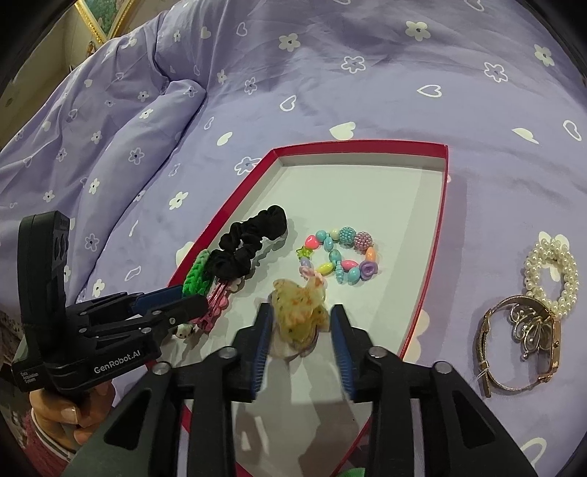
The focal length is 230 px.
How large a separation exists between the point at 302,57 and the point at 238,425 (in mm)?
522

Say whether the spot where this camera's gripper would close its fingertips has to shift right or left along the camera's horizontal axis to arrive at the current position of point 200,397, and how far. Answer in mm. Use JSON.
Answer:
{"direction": "left", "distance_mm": 30}

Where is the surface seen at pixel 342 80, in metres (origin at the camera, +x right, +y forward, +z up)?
(0.072, 0.287, 0.281)

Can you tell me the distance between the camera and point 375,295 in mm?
140

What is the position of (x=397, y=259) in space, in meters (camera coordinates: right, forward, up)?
(0.070, 0.148, -0.005)

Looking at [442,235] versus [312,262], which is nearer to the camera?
[442,235]

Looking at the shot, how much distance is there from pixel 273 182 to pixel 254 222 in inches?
3.39

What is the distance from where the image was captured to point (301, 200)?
0.227 metres

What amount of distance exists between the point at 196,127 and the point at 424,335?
2.124ft

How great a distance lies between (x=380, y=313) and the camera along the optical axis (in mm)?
132

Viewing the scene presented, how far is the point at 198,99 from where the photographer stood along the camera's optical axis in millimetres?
504

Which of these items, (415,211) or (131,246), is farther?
(131,246)

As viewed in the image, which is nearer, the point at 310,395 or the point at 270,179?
the point at 310,395

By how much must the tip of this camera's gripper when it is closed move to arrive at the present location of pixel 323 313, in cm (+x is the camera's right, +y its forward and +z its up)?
(1.4, 0.5, -0.1)

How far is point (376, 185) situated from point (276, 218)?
98 millimetres

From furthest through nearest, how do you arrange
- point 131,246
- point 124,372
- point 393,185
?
point 131,246, point 393,185, point 124,372

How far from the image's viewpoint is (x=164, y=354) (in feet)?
0.607

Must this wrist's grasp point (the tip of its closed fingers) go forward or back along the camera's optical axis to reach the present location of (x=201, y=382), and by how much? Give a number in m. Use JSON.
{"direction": "back", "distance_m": 0.071}

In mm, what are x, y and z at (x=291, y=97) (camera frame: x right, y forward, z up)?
(-12, 337, 275)

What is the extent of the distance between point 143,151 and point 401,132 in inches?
22.92

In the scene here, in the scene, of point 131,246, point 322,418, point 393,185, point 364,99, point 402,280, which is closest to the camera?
point 322,418

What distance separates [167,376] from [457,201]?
213 mm

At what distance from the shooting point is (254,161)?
30.5 cm

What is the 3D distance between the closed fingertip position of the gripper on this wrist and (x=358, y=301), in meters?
0.042

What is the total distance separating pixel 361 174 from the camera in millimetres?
211

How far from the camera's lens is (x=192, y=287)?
187 mm

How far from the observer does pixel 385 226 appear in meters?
0.167
